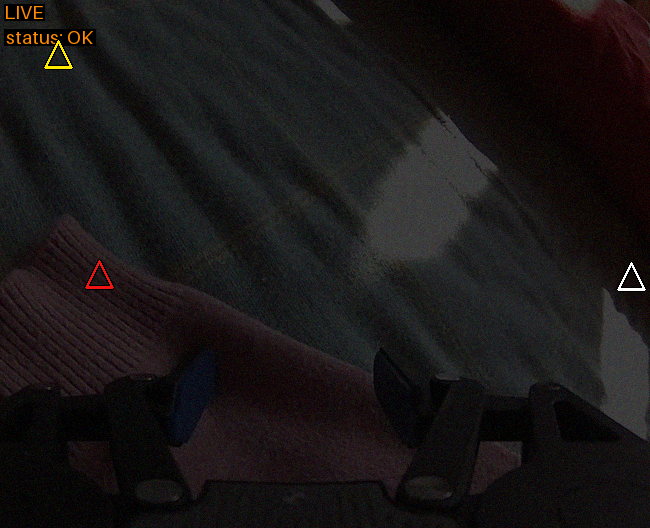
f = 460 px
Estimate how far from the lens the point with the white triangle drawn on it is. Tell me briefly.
Depth: 352 millimetres.
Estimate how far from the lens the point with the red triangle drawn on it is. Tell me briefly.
Roughly 133 millimetres from the viewpoint.
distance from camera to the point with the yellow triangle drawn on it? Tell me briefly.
Approximately 178 millimetres.
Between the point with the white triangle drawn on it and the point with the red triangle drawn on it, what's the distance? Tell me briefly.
It comes to 415 millimetres.
